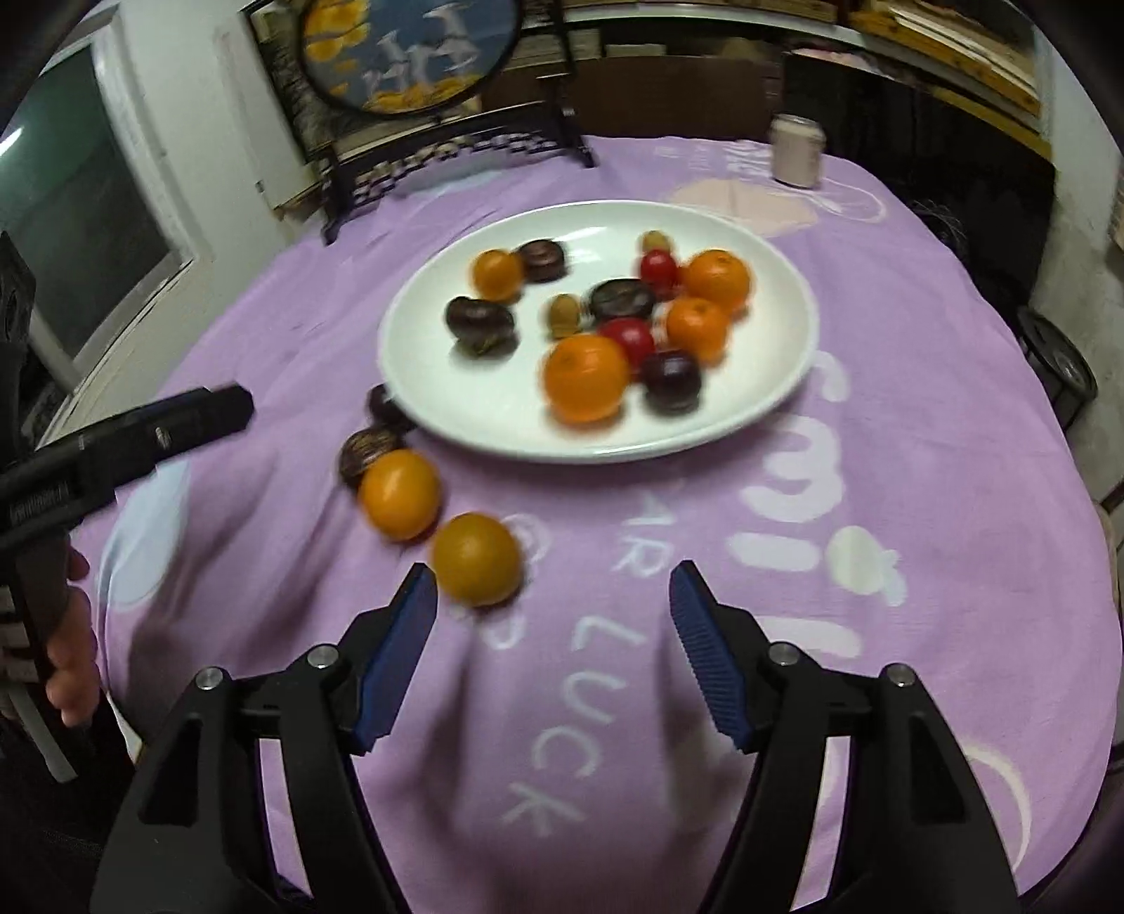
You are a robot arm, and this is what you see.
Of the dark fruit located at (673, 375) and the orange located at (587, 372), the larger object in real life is the orange.
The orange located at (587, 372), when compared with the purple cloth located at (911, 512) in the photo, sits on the left.
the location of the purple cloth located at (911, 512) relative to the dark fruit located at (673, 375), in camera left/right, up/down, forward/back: 115 millimeters right, 63 millimeters down and 37 millimeters back
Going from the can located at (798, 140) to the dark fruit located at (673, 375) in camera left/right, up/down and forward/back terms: 230 millimeters left, 335 millimeters down and 153 millimeters back.
